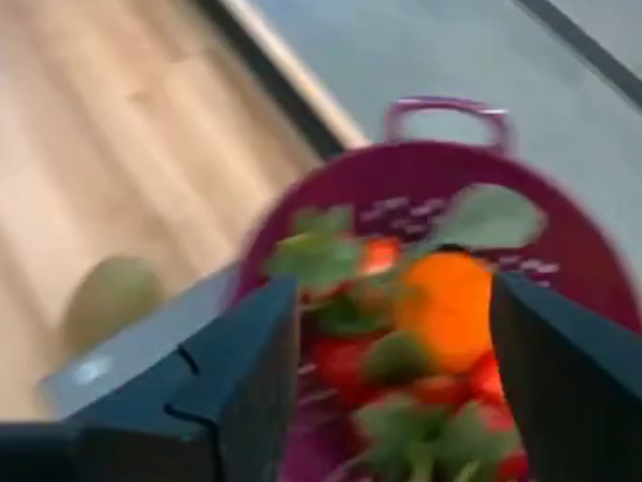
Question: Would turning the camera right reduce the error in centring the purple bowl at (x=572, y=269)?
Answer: Yes.

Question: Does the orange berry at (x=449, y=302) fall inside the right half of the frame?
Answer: Yes.

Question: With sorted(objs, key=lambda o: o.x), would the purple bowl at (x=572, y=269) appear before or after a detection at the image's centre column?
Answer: After.

